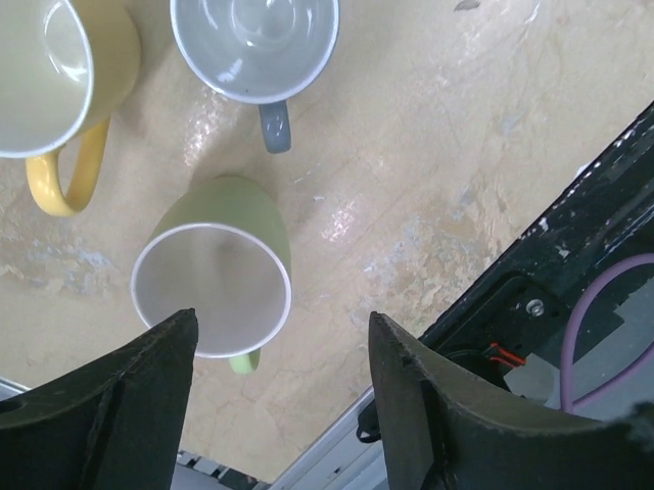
Let me know the depth of the surface at (x=320, y=298).
a: 8.3 in
b: 13.8 in
b

Estimate the true distance between the grey mug located at (x=255, y=42) and the surface at (x=601, y=366).
a: 47.2 in
b: 26.9 in
c: 15.3 in
d: 82.7 in
c

Distance to the surface at (x=307, y=182) exceeds distance to the surface at (x=275, y=288) by how much?
a: 1.4 in
b: 4.0 in
c: 0.8 in
d: 2.3 in
d

Where along the depth axis is the grey mug located at (x=255, y=42), counting from the camera?
a: 5.9 in
b: 10.2 in
b

Work out how far the green mug located at (x=214, y=287) is from the camera's viewpoint.
a: 5.9 in
b: 35.1 in
c: 10.6 in
d: 19.3 in
c

